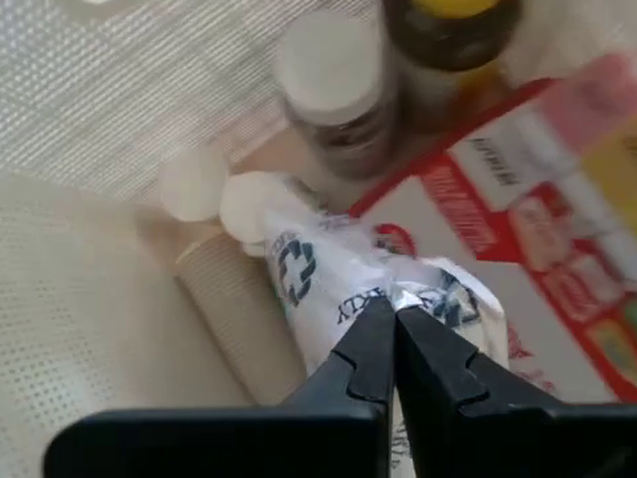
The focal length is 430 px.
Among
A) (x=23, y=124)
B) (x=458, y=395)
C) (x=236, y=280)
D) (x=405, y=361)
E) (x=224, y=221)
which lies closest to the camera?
(x=458, y=395)

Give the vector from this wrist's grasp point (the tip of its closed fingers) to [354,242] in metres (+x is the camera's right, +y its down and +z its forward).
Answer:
(-0.007, -0.018, 0.044)

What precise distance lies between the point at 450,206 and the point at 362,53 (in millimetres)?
84

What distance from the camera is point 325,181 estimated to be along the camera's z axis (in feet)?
1.01

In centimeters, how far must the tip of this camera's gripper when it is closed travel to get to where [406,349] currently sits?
2.6

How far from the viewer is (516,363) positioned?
0.653ft

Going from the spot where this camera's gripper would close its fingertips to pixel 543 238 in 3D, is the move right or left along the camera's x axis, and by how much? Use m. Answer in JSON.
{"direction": "right", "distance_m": 0.089}

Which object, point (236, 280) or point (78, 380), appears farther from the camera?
point (236, 280)

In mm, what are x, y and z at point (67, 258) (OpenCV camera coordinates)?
(-121, 9, 218)

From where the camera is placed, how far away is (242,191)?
0.768 feet

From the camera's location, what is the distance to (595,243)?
0.19 meters

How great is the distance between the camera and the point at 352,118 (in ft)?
0.66

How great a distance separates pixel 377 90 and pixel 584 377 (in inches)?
6.55

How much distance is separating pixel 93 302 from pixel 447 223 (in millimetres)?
177

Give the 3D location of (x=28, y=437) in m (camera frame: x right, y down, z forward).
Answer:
(-0.097, 0.067, 0.152)

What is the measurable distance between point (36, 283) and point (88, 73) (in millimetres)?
92

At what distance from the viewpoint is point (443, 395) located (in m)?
0.06

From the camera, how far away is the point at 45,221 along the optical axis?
0.722ft

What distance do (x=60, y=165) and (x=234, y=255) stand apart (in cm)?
10.3

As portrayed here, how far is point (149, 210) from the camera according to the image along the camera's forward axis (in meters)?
0.30

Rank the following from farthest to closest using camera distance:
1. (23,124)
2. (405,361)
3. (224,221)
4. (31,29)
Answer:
(224,221)
(23,124)
(31,29)
(405,361)

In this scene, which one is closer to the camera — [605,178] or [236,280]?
[605,178]

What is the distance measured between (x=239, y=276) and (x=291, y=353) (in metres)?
0.06

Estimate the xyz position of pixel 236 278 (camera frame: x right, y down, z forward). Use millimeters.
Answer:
(-50, 24, 274)

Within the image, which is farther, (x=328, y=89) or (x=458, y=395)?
(x=328, y=89)

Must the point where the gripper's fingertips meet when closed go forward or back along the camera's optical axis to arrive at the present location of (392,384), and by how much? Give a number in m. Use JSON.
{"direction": "back", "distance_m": 0.041}

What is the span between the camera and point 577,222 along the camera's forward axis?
0.19 m
